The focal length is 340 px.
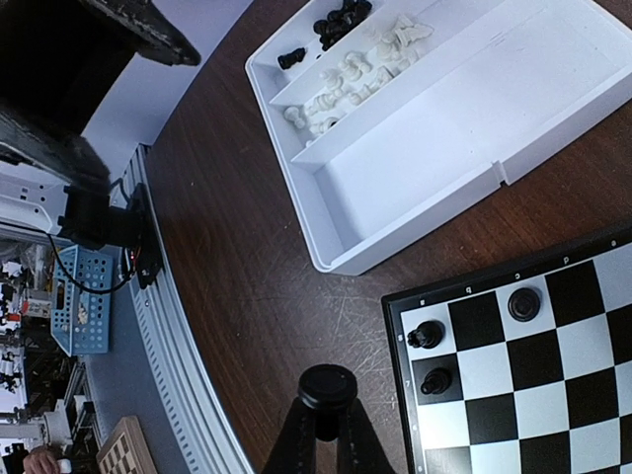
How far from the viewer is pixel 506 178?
0.187 m

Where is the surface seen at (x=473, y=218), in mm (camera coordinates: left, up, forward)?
(-103, 11, 211)

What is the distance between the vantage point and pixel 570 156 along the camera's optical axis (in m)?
0.175

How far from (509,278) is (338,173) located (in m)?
0.164

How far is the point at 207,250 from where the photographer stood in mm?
384

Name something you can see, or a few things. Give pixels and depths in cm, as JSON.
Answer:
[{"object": "black pawn", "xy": [328, 381], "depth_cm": 8.1}, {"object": "white tray", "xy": [415, 168], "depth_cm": 24.1}, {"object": "board", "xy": [553, 415], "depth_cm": 14.1}]

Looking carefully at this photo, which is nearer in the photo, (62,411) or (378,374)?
(378,374)

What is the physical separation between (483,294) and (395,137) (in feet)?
0.456

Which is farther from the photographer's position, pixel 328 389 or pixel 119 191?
pixel 119 191

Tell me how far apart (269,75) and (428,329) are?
307 millimetres

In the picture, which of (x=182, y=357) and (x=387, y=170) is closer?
(x=387, y=170)

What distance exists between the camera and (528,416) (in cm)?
15.0

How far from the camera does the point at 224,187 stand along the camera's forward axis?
0.387 meters

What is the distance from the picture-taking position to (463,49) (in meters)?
0.216

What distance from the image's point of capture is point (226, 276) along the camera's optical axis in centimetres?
35.4

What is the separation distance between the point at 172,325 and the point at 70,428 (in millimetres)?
731

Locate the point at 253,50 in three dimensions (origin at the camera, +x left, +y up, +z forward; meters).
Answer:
(0.096, 0.257, 0.417)

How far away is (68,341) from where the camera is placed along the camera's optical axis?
22.38 inches
